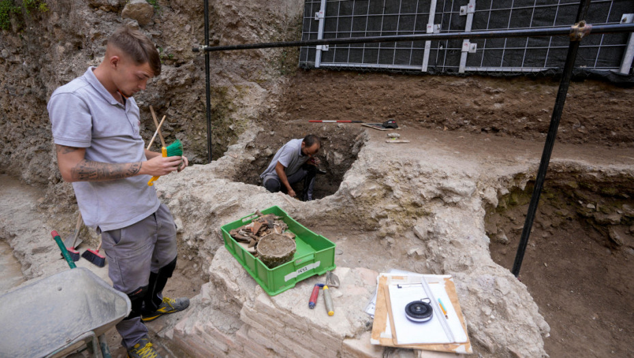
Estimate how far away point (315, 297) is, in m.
2.26
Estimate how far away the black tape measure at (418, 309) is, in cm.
200.5
